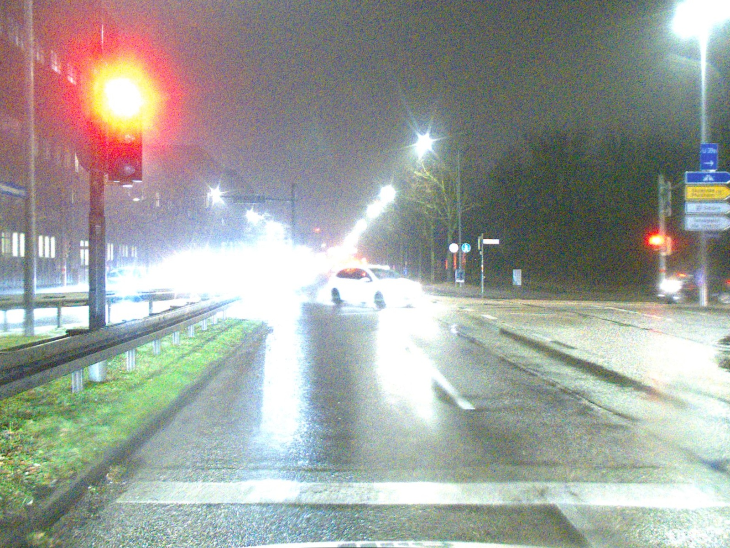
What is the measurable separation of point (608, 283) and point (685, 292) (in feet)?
59.9

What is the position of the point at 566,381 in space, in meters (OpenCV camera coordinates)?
(2.85, 1.44, 10.43)

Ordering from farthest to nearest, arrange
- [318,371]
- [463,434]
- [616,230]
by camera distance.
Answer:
[616,230]
[318,371]
[463,434]

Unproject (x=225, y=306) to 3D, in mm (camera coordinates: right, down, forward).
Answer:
(-2791, 623, 14687)

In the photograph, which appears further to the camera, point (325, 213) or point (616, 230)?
point (616, 230)

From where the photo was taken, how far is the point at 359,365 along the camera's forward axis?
12.0 metres

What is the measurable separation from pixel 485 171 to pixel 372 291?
34.0 m

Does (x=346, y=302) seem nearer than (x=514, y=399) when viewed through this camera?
No

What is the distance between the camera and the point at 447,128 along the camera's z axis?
5875 centimetres

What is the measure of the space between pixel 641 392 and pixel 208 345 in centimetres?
671

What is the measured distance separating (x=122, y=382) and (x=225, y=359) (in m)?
2.89

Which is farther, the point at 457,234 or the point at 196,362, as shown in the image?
the point at 457,234

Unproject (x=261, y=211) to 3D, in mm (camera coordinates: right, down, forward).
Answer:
(-5871, -3402, 41737)

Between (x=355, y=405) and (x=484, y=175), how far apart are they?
51.7 meters

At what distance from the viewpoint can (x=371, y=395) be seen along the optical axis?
9048 mm

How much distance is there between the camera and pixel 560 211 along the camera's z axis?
64.2 metres

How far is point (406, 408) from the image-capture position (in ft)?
27.2

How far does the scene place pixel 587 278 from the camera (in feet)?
170

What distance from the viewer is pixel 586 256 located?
55993 millimetres

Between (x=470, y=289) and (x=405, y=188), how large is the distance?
19.5 meters

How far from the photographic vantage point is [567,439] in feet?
22.3

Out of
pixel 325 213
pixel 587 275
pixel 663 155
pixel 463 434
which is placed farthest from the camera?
pixel 587 275

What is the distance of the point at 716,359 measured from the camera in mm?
12811
